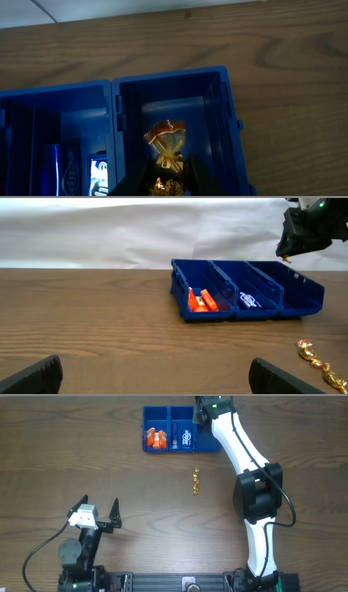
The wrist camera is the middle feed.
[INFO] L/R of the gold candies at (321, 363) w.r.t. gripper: right
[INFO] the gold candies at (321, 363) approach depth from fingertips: 18.4 cm
